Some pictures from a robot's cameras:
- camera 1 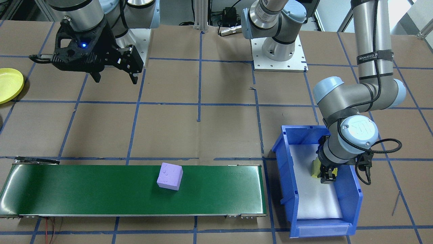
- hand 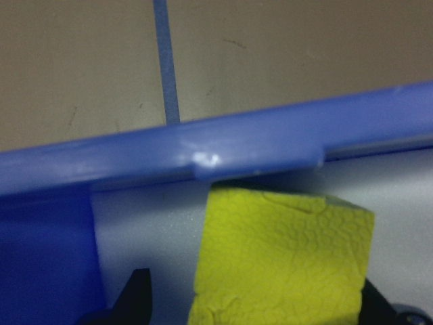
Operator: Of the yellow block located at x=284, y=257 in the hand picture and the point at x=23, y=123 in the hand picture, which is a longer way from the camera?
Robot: the point at x=23, y=123 in the hand picture
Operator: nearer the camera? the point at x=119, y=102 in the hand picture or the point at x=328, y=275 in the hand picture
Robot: the point at x=328, y=275 in the hand picture
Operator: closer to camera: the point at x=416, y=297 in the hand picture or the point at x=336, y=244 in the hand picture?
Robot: the point at x=336, y=244 in the hand picture
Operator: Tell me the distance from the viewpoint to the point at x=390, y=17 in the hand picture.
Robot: approx. 192 mm
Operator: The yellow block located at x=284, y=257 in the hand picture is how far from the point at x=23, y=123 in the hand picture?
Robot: approx. 220 mm
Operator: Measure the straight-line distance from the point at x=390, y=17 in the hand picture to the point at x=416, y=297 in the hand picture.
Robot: approx. 162 mm
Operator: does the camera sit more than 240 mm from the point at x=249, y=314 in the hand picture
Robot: no
